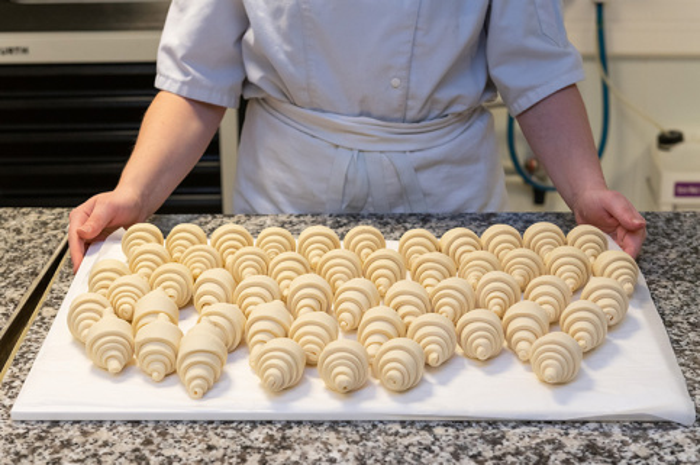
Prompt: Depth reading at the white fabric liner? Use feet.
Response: approx. 4.9ft

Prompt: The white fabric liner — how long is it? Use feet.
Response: approx. 2.3ft

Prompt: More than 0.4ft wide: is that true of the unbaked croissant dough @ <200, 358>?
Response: no

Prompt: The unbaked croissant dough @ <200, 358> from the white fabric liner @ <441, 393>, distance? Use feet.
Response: approx. 0.9ft

